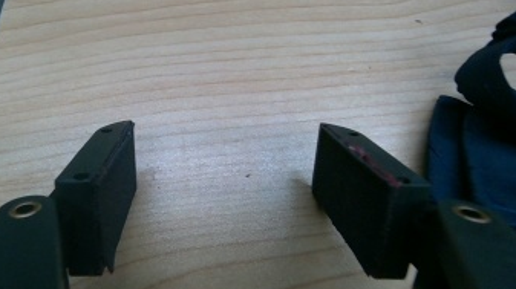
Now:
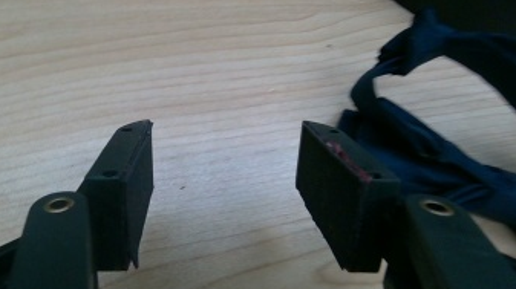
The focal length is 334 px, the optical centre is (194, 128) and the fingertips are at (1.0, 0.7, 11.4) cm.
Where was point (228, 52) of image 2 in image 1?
[299, 25]
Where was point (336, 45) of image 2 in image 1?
[427, 20]
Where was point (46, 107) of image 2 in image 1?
[95, 77]
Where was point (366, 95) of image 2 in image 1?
[480, 77]
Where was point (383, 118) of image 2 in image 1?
[497, 108]
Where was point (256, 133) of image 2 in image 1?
[333, 118]
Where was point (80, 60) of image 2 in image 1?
[132, 27]
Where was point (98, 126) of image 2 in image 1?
[152, 100]
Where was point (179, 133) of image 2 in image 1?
[244, 113]
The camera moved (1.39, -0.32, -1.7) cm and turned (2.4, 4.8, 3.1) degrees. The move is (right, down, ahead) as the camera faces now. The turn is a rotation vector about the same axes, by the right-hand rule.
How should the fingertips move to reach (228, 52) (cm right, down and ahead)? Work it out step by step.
In image 1: (299, 25)
Lens distortion: small
With the camera's turn undone = (299, 25) rotated by (-2.4, -4.8, -3.1) degrees = (263, 38)
Parallax in x = 263 - 228 = 35 px
Pixels from centre = 263 - 194 = 69 px
Depth = (focal length * move right - pixels from centre * move ahead) / parallax = (334 * 1.39 - 69 * (-1.7)) / 35 = (464.26 - (-117.3)) / 35 = 581.56 / 35 = 16.6 cm
Right of the camera = (x - centre x) * depth / focal length = (228 - 194) * 16.6 / 334 = 1.7 cm
Down from the camera = (y - centre y) * depth / focal length = (52 - 128) * 16.6 / 334 = -3.8 cm
Offset = (right, down, depth) - fingertips = (1.7, -3.8, 16.6) - (1.0, 0.7, 11.4) = (0.7, -4.5, 5.2) cm
Would closing now pinch that exact spot? no
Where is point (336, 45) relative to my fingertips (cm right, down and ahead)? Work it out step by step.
In image 1: (427, 20)
Lens distortion: small
With the camera's turn undone = (427, 20) rotated by (-2.4, -4.8, -3.1) degrees = (380, 29)
Parallax in x = 380 - 336 = 44 px
Pixels from centre = 380 - 194 = 186 px
Depth = (focal length * move right - pixels from centre * move ahead) / parallax = (334 * 1.39 - 186 * (-1.7)) / 44 = (464.26 - (-316.2)) / 44 = 780.46 / 44 = 17.7 cm
Right of the camera = (x - centre x) * depth / focal length = (336 - 194) * 17.7 / 334 = 7.5 cm
Down from the camera = (y - centre y) * depth / focal length = (45 - 128) * 17.7 / 334 = -4.4 cm
Offset = (right, down, depth) - fingertips = (7.5, -4.4, 17.7) - (1.0, 0.7, 11.4) = (6.5, -5.1, 6.3) cm
Would closing now pinch that exact spot? no
